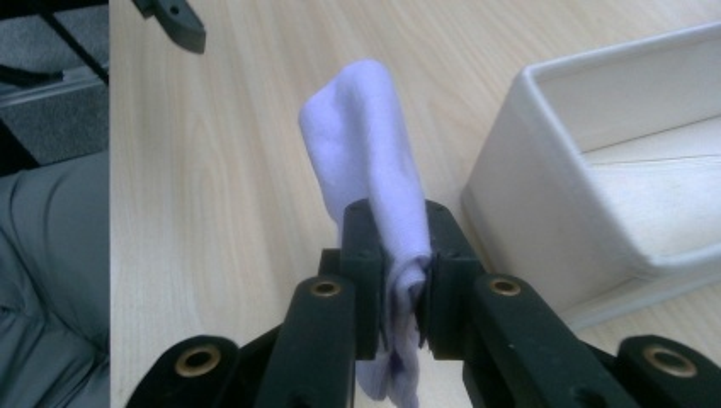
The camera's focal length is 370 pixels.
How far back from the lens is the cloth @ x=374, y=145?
From the viewpoint of this photo, the cloth @ x=374, y=145 is 9.5 cm away.
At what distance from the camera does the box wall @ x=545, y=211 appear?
The depth of the box wall @ x=545, y=211 is 16.6 cm.
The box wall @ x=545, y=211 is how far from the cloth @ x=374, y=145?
The direct distance between the cloth @ x=374, y=145 and the box wall @ x=545, y=211 works out to 10.9 cm.
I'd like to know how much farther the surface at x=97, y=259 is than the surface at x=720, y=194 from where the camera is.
The surface at x=97, y=259 sits deeper in the scene than the surface at x=720, y=194, by 4.9 cm.
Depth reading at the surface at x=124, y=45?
From the lens, the surface at x=124, y=45 is about 32.2 cm away.
